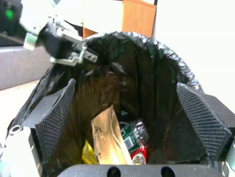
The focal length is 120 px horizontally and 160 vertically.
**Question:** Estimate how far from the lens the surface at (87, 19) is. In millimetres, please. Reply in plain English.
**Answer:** Along the camera's viewing axis, the surface at (87, 19) is 770 mm out.

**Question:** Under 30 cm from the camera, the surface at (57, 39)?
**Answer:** Yes

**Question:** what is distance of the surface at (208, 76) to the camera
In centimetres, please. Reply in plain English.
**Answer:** The camera sees the surface at (208, 76) at a depth of 60.7 cm.

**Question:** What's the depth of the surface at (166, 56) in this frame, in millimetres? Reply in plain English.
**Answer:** The camera is separated from the surface at (166, 56) by 188 mm.

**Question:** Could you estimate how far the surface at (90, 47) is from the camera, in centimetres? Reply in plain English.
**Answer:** The distance between the lens and the surface at (90, 47) is 22.0 cm.

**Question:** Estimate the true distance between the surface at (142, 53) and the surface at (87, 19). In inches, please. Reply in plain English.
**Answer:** The actual distance between the surface at (142, 53) and the surface at (87, 19) is close to 26.5 in.

